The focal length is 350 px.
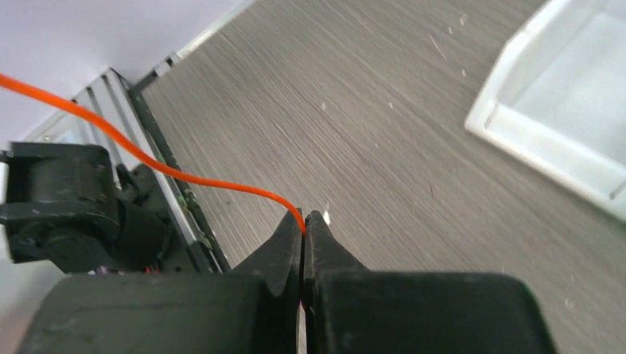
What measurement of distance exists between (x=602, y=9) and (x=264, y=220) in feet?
1.164

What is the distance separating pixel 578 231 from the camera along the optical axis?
24.6 cm

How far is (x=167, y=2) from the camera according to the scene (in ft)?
1.640

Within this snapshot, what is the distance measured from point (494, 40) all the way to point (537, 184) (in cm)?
15.0

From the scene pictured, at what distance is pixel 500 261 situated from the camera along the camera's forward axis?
10.01 inches

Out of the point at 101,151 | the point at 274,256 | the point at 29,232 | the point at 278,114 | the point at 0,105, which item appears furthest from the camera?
the point at 0,105

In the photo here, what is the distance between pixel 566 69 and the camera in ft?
0.960

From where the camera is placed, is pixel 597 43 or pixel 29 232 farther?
pixel 597 43

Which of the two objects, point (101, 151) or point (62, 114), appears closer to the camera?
point (101, 151)

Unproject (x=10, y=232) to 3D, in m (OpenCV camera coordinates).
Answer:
(-0.195, 0.036, 0.218)

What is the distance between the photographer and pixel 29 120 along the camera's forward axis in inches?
19.75

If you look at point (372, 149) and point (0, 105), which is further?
point (0, 105)

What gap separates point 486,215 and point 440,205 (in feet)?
0.114

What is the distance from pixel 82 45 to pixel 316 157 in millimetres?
392

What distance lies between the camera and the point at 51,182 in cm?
23.7

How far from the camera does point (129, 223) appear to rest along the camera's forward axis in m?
0.296

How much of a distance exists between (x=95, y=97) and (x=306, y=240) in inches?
20.89

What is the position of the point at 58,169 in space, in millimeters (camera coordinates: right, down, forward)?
(-184, -6, 245)

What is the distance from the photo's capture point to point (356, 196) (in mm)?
311

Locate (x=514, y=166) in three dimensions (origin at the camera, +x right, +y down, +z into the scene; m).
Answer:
(0.162, -0.008, 0.277)

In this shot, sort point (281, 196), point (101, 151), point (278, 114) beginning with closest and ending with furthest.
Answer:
point (101, 151)
point (281, 196)
point (278, 114)

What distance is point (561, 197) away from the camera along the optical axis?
0.258 meters

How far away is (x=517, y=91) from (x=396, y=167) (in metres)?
0.115
